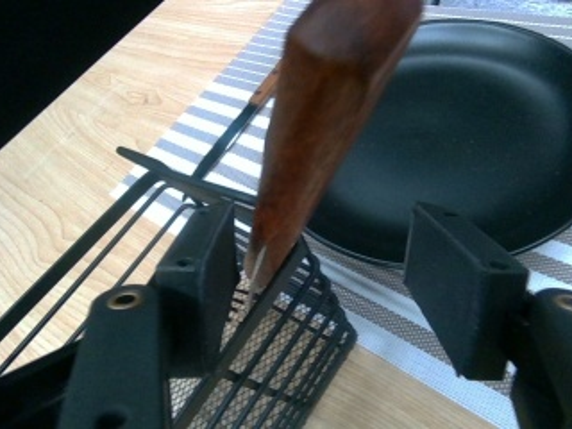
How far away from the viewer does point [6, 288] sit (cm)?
31.9 cm.

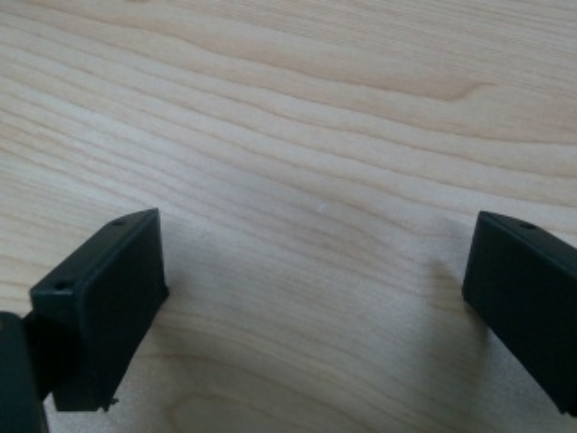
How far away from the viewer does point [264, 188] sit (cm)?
11.9 cm.

